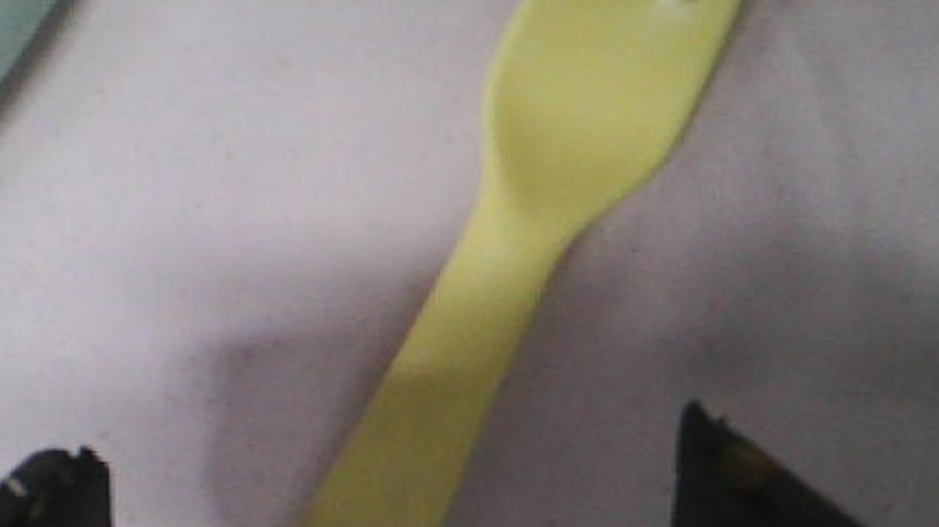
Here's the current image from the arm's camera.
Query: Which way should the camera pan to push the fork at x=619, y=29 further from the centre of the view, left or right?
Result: left
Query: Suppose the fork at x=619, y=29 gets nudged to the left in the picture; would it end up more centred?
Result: yes
